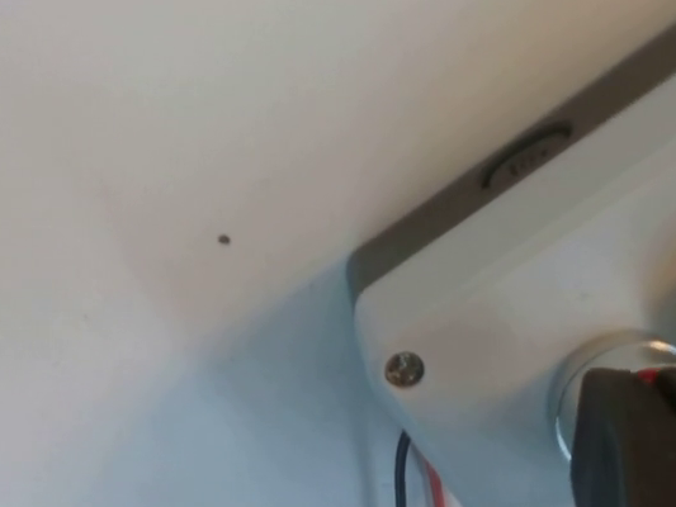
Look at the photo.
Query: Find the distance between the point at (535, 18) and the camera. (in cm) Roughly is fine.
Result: 18
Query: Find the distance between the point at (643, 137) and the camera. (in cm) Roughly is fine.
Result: 14
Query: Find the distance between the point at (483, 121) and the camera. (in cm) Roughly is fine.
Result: 19
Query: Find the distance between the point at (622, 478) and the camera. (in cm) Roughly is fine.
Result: 8
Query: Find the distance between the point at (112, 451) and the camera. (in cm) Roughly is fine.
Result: 21
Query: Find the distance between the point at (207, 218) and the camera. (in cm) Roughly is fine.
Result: 19
